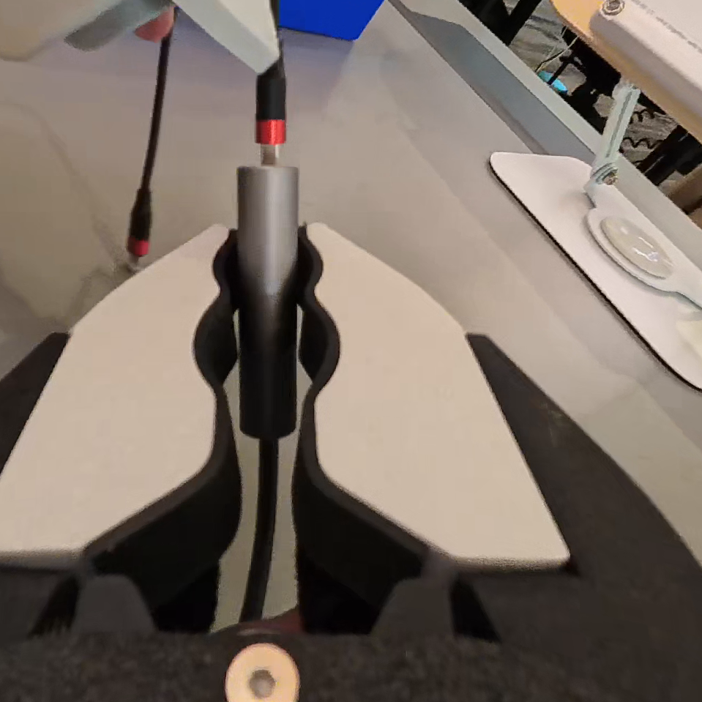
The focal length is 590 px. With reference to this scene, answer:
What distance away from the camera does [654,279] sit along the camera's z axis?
1.528 ft

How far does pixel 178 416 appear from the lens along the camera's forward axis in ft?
0.258

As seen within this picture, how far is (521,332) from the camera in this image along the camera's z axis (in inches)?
13.70

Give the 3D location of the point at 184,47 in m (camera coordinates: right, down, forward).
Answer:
(-0.108, -0.199, 0.350)

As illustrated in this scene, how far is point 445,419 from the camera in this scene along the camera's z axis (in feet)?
0.274

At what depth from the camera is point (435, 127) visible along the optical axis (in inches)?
18.39

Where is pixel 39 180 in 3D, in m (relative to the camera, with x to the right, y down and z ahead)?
(-0.133, -0.073, 0.229)

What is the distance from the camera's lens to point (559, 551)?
0.071m

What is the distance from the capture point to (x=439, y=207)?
38.9 centimetres

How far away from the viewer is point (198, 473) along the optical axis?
0.236 ft

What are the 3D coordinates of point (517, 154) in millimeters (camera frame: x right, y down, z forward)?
(136, -169, 501)

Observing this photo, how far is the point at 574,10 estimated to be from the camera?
1.260 feet
